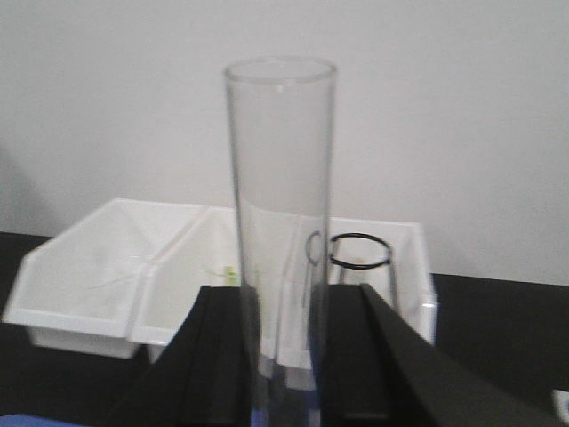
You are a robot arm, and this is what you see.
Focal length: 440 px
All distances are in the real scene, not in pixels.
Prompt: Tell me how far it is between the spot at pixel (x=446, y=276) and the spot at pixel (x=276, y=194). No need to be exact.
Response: roughly 674 mm

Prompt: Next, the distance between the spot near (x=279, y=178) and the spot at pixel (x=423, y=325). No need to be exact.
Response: Around 398 mm.

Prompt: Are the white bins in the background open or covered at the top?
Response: Open at the top

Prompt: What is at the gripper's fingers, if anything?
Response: A clear, transparent cylinder

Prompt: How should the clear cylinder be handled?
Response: Grip it gently and keep it steady, as it may be fragile.

